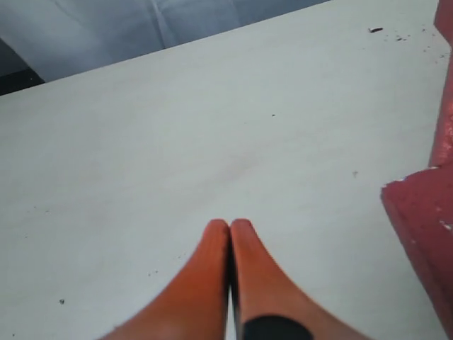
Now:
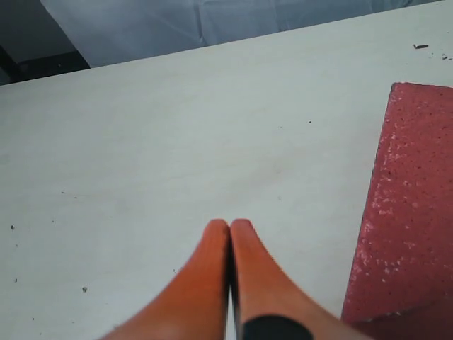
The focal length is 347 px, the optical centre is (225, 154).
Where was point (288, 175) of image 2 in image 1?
[255, 170]
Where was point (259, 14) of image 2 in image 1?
[218, 11]
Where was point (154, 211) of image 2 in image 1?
[125, 221]
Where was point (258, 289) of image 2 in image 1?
on the gripper
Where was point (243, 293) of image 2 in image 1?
on the gripper
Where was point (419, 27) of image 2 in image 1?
[373, 10]
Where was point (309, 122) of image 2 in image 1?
[273, 115]
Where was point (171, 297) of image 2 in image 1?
on the gripper
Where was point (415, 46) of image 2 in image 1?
[370, 30]
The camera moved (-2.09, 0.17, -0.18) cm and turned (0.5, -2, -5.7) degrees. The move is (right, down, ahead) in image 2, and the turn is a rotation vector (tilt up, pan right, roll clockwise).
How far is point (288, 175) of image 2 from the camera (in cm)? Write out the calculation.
Same point in image 1: (255, 170)
Lens distortion: small
Corrected for the turn = (255, 170) rotated by (-0.5, 2, 5.7) degrees = (265, 177)
Disparity in x = 265 - 288 = -23 px
Pixels from centre = 265 - 225 = 40 px
Depth = (focal length · move right - pixels from centre · move ahead) / disparity = (347 · (-2.09) - 40 · (-0.18)) / (-23) = (-725.23 - (-7.2)) / (-23) = -718.03 / (-23) = 31.2 cm
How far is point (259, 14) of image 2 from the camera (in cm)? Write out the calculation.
Same point in image 1: (218, 11)
Lens distortion: small
Corrected for the turn = (218, 11) rotated by (-0.5, 2, 5.7) degrees = (244, 15)
Disparity in x = 244 - 259 = -15 px
Pixels from centre = 244 - 225 = 19 px
Depth = (focal length · move right - pixels from centre · move ahead) / disparity = (347 · (-2.09) - 19 · (-0.18)) / (-15) = (-725.23 - (-3.42)) / (-15) = -721.81 / (-15) = 48.1 cm
